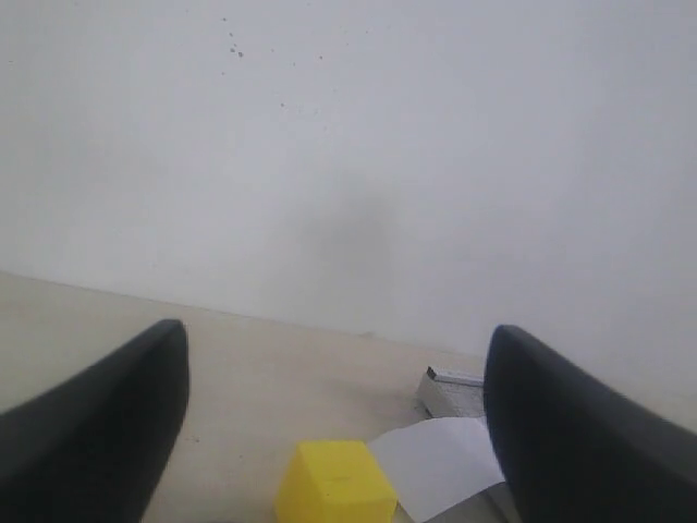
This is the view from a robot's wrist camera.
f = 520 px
How far is the spot at [487, 150] from where the picture was taken? Measure in inches. Number only. 28.2
How far is the spot at [553, 367] from where the picture was taken? Measure in inches. Number only. 3.8
How far is the spot at [141, 501] from where the picture was taken? Measure in inches. Number only. 3.8
